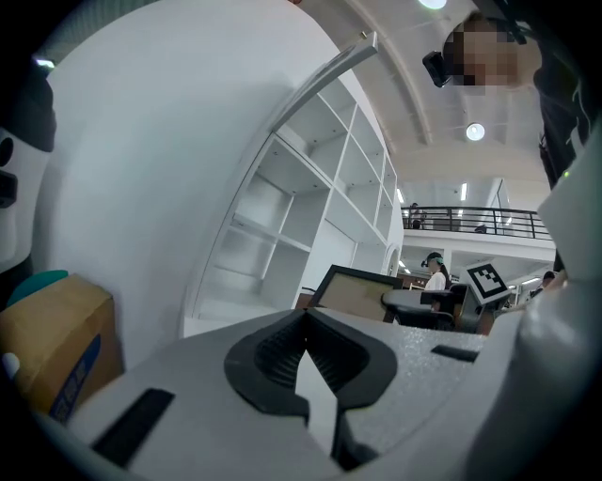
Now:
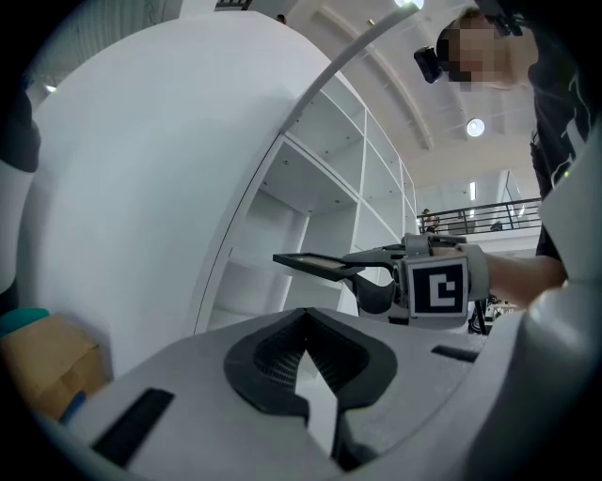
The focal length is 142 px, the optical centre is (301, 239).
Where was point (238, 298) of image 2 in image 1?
[230, 258]
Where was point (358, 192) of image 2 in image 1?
[333, 180]
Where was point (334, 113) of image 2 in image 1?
[323, 109]
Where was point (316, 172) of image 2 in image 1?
[298, 162]
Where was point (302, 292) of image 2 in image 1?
[282, 257]
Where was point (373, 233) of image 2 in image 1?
[345, 216]
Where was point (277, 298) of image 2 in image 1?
[262, 261]
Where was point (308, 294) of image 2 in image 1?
[286, 257]
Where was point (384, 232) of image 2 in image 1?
[356, 216]
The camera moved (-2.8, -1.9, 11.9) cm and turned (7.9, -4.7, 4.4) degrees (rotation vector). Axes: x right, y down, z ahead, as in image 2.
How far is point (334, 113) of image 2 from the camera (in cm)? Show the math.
Match in image 1: (323, 109)
Lens distortion: too large to triangulate
Estimated depth ~ 42.0 cm
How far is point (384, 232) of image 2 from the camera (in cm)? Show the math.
Match in image 1: (356, 216)
Lens distortion: too large to triangulate
Estimated depth ~ 52.7 cm
